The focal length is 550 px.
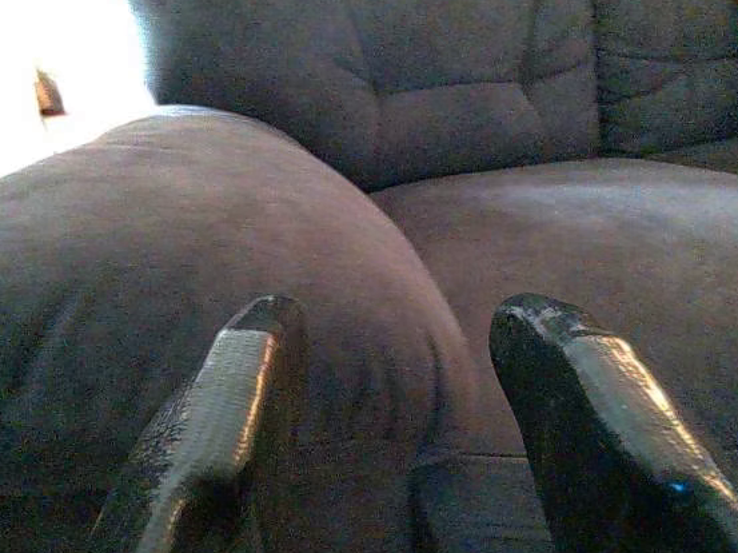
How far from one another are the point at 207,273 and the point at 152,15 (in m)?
0.586

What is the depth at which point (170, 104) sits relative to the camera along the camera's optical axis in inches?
26.51

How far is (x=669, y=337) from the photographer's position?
0.353 meters

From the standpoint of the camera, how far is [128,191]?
23.2 cm

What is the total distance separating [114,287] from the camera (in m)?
0.195

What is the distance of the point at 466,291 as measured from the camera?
39.6cm

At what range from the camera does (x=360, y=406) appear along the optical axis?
0.222 m

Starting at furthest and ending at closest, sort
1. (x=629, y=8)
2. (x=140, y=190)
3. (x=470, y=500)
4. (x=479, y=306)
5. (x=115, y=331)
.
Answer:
1. (x=629, y=8)
2. (x=479, y=306)
3. (x=470, y=500)
4. (x=140, y=190)
5. (x=115, y=331)

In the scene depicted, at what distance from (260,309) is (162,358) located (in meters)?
0.119

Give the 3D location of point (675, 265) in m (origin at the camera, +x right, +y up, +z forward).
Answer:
(0.232, 0.009, 0.407)

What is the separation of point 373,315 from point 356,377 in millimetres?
26

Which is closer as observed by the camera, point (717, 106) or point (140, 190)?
point (140, 190)

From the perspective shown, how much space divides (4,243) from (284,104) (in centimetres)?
51.1

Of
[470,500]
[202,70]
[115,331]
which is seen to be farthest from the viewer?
[202,70]

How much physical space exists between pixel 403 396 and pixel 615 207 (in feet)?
1.200

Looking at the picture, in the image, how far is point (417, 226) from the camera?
1.724 feet

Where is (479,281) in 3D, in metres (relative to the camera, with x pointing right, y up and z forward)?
(0.083, -0.003, 0.407)

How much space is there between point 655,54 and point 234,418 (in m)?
0.978

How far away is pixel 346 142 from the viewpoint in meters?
0.692

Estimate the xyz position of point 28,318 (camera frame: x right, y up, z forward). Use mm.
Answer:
(-118, -15, 185)

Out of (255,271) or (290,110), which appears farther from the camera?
(290,110)

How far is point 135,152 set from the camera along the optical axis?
0.955 feet

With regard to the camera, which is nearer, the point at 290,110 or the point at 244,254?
the point at 244,254
